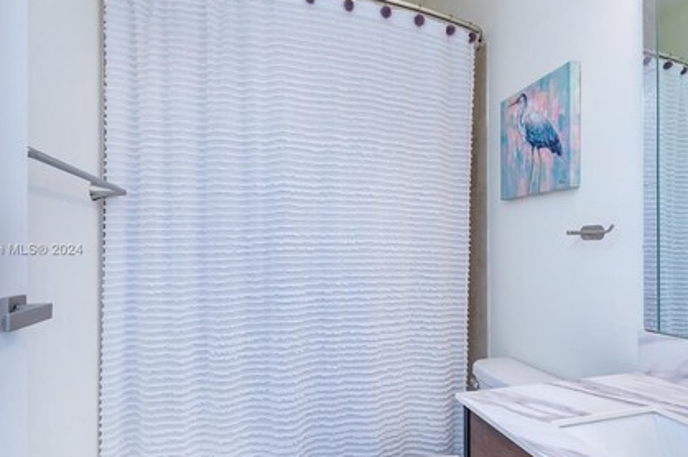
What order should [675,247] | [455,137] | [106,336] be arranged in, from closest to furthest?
1. [675,247]
2. [106,336]
3. [455,137]

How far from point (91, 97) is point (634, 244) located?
166 cm

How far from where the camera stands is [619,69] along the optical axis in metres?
1.03

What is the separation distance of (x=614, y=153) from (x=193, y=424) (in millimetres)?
1592

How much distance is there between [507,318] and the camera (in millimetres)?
1505

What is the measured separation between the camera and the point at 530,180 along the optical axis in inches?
53.5

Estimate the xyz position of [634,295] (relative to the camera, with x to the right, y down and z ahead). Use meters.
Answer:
(0.78, 0.18, 0.96)

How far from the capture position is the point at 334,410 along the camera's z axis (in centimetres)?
149

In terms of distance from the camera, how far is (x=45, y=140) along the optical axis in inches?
43.4

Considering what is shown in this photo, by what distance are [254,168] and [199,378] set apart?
0.76 meters

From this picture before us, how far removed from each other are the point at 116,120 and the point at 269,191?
53 centimetres

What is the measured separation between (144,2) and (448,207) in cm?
130

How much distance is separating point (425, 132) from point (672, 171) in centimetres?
91

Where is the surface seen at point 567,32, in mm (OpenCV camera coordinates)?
(726, -631, 1229)

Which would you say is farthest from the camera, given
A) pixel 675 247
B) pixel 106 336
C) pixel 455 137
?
pixel 455 137

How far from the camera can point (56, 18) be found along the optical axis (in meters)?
1.17

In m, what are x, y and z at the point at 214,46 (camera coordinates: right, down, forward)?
(-0.43, -0.63, 1.51)

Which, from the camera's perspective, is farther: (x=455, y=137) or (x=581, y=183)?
(x=455, y=137)

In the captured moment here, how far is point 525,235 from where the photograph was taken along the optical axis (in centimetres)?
141

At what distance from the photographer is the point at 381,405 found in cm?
153

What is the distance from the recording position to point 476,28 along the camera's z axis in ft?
5.67

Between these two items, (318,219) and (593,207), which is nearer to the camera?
(593,207)

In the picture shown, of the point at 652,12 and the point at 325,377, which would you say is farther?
the point at 325,377
